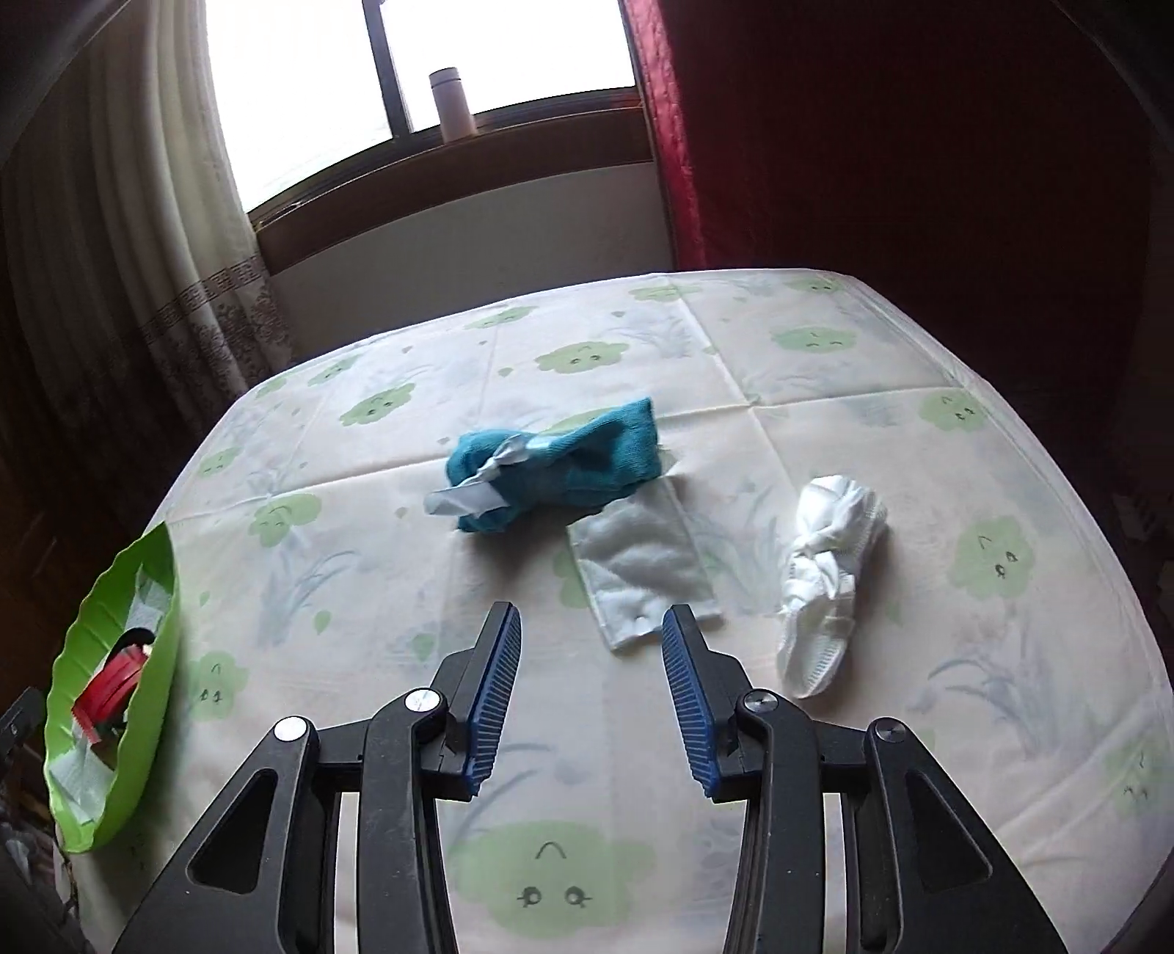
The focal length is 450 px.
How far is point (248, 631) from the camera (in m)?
0.191
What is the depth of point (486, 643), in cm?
9.8
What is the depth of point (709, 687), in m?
0.083
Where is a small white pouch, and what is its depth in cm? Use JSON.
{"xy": [637, 561], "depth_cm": 17.5}
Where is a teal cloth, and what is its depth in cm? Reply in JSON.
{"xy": [593, 465], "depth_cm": 19.3}
